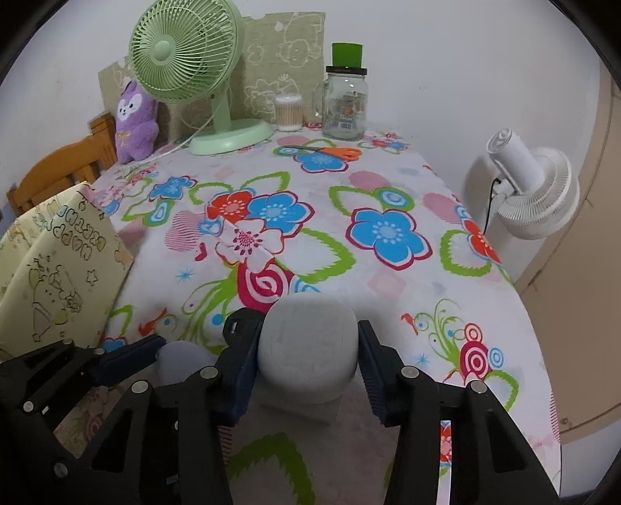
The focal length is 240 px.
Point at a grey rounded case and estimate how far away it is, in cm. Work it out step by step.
Location: (309, 342)
Endpoints: (257, 353), (357, 344)
Apparent span = sqrt((357 - 257)**2 + (353 - 344)**2) = 100 px
True span ~ 4.2 cm
Distance from the camera = focal length * true span / apparent span = 240 * 4.2 / 100 = 10.1 cm
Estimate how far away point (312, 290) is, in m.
0.169
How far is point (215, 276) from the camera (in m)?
0.179
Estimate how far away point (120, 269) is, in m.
0.168
